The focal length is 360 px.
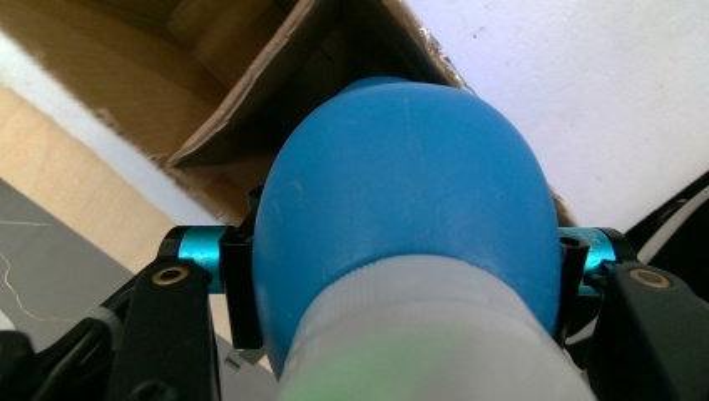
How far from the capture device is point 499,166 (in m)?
0.08

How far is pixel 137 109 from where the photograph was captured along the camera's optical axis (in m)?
0.15

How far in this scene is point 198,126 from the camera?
0.601 feet

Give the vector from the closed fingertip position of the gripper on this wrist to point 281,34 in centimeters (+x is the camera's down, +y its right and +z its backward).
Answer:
(-6.3, -3.4, -0.6)

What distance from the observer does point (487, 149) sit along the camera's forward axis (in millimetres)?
78

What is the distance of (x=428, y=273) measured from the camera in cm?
6.0

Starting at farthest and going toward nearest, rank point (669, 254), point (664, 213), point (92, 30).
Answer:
point (669, 254) > point (664, 213) > point (92, 30)

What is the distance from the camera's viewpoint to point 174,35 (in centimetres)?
26.2

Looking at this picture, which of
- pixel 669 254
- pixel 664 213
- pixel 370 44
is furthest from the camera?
pixel 669 254

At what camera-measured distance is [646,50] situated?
10.79 inches

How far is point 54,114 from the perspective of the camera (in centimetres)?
30.0

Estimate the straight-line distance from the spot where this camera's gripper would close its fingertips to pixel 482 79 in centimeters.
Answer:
21.3

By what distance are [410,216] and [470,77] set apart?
243 millimetres

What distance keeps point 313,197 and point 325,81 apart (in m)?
0.22

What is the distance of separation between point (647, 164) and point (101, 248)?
0.49 meters

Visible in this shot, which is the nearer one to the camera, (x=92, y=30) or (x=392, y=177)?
(x=392, y=177)

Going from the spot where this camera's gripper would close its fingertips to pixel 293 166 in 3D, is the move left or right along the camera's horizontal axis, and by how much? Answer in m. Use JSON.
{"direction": "left", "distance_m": 0.023}

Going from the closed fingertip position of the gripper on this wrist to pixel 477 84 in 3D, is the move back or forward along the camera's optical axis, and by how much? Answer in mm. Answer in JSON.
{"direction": "forward", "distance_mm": 167}

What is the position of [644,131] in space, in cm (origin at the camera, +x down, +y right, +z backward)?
(-5.7, 23.6, -29.3)

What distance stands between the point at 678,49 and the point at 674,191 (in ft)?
0.39

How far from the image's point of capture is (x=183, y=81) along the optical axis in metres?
0.21

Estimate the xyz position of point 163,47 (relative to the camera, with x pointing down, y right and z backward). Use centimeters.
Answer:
(-9.5, -11.9, -22.4)

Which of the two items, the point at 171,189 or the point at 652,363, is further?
the point at 171,189

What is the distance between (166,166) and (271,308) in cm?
8.0

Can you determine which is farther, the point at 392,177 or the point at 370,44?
the point at 370,44

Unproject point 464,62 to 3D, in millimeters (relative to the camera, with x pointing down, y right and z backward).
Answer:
(-105, 83, -275)

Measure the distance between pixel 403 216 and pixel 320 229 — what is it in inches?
0.66
